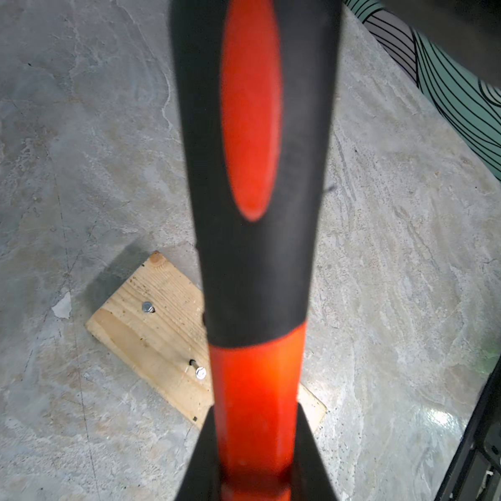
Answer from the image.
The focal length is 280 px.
For alignment with the wooden board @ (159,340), is a rightward move of the end effector required?
=> No
What is the projected distance from the fingertips to the wooden board along the approach direction? Tell me briefly.
=> 4.4 inches from the fingertips.
